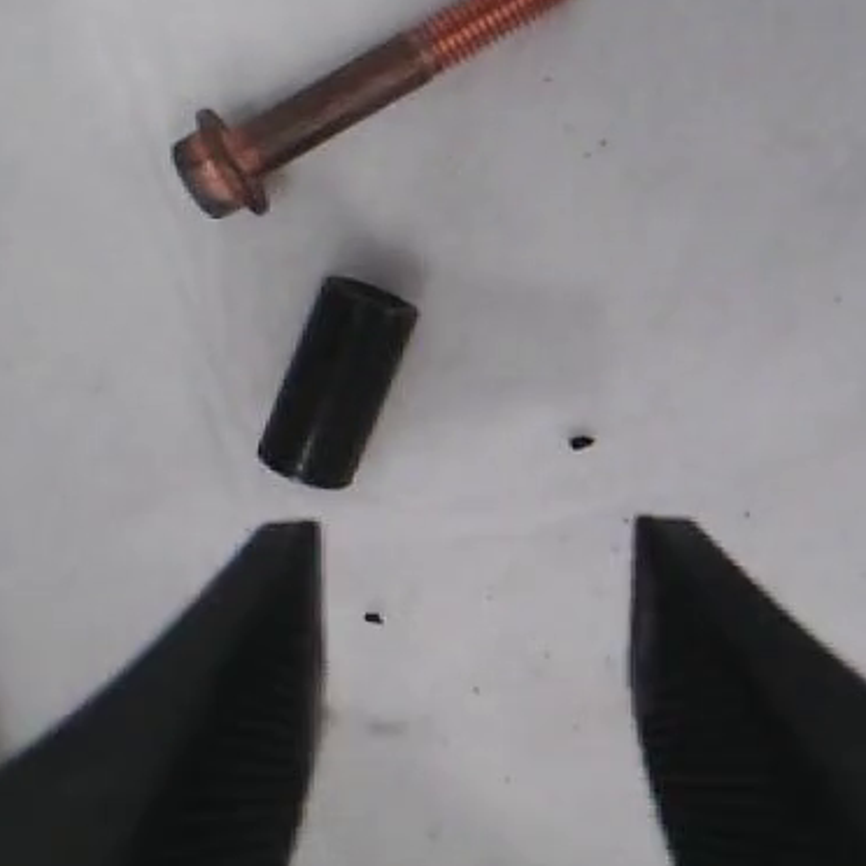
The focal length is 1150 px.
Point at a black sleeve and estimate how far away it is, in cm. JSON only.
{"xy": [338, 382], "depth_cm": 20.2}
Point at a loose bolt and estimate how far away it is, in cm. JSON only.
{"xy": [371, 89], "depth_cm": 20.0}
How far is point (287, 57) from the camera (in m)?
0.207
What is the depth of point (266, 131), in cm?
20.0
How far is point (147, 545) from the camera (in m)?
0.219
